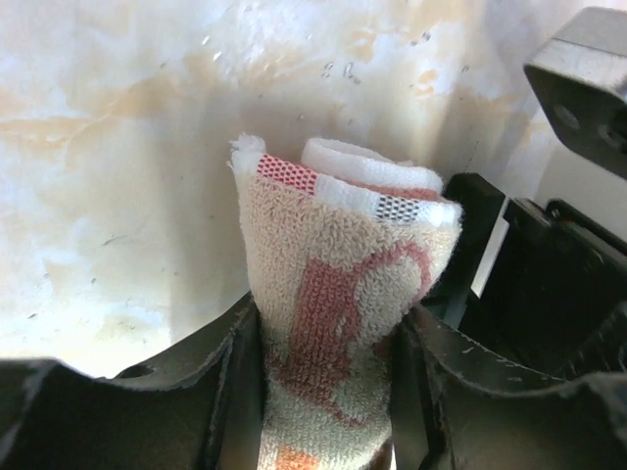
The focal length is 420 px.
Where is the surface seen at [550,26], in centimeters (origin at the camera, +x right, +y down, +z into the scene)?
(8.5, -7.5, 14.9)

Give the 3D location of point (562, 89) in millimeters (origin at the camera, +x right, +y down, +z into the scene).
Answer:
(68, -40, 113)

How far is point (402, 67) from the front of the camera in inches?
5.10

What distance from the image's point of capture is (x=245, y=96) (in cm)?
11.3

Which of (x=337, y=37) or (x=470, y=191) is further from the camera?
(x=470, y=191)

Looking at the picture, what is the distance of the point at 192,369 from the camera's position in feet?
0.243

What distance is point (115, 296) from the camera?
0.414 feet

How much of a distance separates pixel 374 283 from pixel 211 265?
6.0 cm

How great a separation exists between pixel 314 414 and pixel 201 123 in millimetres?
83

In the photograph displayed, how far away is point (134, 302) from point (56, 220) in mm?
35

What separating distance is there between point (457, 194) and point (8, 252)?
14.0cm

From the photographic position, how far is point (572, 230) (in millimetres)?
131

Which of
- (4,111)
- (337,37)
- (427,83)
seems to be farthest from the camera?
(427,83)

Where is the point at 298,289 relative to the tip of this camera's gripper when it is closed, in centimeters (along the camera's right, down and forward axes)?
(-0.8, -0.6, -4.6)

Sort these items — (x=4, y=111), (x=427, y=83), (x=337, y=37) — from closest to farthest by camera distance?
(x=4, y=111) < (x=337, y=37) < (x=427, y=83)

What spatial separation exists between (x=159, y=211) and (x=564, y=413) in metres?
0.107

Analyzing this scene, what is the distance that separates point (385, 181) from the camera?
0.099 m

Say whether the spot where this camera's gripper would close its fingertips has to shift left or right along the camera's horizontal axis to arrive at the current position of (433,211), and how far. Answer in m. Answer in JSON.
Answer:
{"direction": "right", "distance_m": 0.023}

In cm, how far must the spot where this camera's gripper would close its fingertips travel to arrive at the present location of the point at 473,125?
8.3

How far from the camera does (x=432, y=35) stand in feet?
0.422

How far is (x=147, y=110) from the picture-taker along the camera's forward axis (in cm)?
10.4

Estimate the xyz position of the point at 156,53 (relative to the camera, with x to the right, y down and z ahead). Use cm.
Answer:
(-3.6, -4.2, 9.8)

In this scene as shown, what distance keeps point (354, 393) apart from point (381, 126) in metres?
0.082

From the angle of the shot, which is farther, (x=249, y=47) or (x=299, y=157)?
(x=299, y=157)

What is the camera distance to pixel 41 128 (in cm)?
9.6

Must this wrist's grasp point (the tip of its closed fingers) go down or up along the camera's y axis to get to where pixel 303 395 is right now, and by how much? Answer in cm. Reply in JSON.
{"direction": "down", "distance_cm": 2.3}

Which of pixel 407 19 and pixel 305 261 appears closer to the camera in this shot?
pixel 305 261
